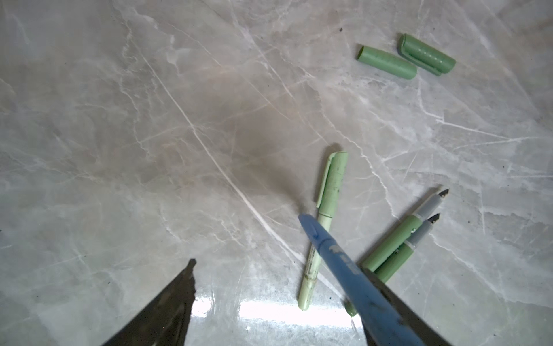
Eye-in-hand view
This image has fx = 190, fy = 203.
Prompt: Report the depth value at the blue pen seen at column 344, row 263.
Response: I'd say 9.7 cm.

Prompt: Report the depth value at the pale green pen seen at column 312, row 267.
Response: I'd say 17.4 cm.

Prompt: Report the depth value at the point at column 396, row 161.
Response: I'd say 19.4 cm.

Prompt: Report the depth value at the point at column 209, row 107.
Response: I'd say 18.3 cm.

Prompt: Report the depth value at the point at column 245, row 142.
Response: I'd say 18.3 cm.

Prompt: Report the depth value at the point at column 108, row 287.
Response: I'd say 16.8 cm.

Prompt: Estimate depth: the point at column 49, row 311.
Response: Close to 16.3 cm.

